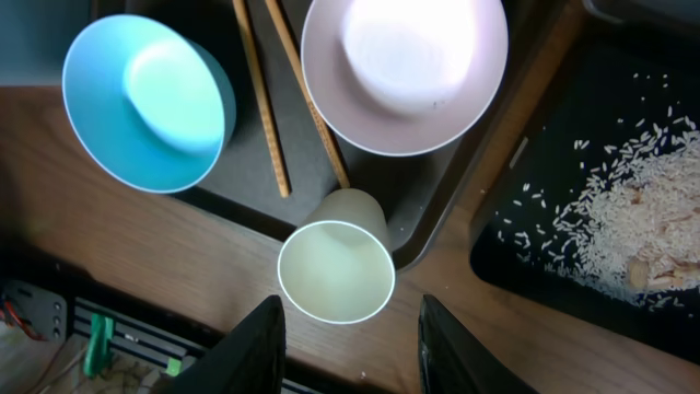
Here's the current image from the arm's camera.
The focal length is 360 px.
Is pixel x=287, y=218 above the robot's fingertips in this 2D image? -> Yes
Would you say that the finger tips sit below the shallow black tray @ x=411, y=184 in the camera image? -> Yes
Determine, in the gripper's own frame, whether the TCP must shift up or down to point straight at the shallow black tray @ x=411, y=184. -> Down
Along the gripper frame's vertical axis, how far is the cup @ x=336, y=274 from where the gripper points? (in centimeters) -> Down 9.6 centimeters
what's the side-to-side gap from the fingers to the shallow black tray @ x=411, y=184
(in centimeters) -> Right 5.0 centimeters
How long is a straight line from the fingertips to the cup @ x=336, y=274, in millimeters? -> Around 179 millimeters
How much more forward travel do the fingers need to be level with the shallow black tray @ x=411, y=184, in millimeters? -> Around 189 millimeters
